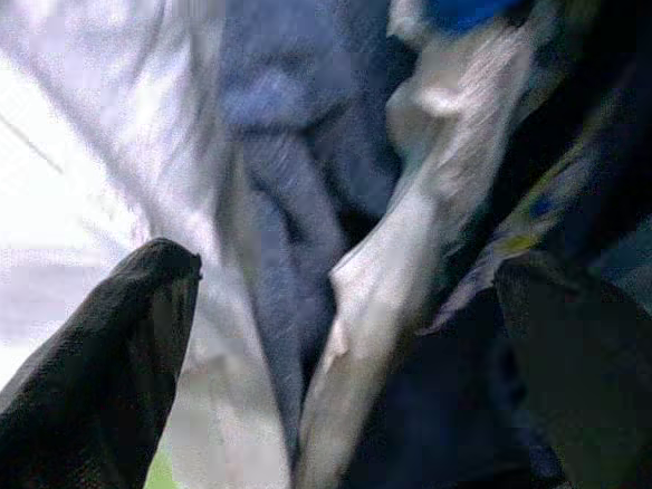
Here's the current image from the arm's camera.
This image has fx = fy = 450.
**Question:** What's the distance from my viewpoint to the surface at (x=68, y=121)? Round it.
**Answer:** 14 centimetres.

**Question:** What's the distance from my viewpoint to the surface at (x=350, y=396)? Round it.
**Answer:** 24 centimetres.

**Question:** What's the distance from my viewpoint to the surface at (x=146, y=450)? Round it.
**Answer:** 7 centimetres.

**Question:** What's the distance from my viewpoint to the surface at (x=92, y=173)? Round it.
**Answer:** 15 centimetres.

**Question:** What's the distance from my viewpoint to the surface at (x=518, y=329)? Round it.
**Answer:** 10 centimetres.

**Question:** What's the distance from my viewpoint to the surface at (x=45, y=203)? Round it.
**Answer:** 15 centimetres.

